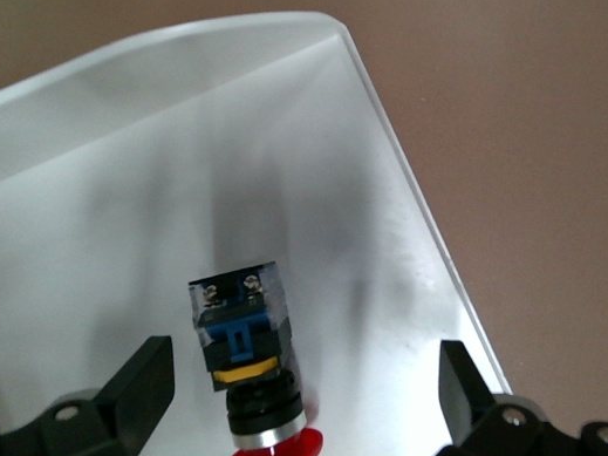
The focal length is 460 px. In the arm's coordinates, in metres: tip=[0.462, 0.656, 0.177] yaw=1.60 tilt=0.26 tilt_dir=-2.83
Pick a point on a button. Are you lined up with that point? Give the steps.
Button: pixel (250, 366)
Where the gripper would land: (321, 331)
Error right in the image ≈ -0.023 m
Error up in the image ≈ -0.006 m
Image right, in the arm's axes = (cos(yaw), sin(yaw)) = (cos(1.60), sin(1.60)) = (-0.029, 1.000)
Image up, in the arm's axes = (-sin(yaw), cos(yaw)) = (-1.000, -0.029)
Move = error right × image right + error up × image up = -0.023 × (-0.029, 1.000) + (-0.006) × (-1.000, -0.029) = (0.007, -0.023) m
Goal = tip + move = (0.462, 0.656) + (0.007, -0.023) = (0.469, 0.633) m
Length of the move = √(0.007² + (-0.023)²) = 0.024 m
Lined up (within 0.02 m)? 0.024 ≥ 0.02, so no
